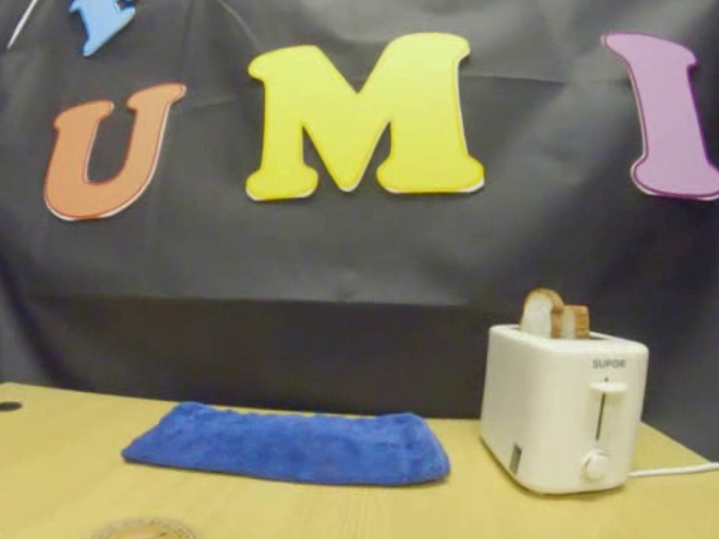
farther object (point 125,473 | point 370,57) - point 370,57
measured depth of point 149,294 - 726 millimetres
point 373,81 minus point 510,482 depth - 290 millimetres
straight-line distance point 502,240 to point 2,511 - 679 millimetres
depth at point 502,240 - 642 millimetres
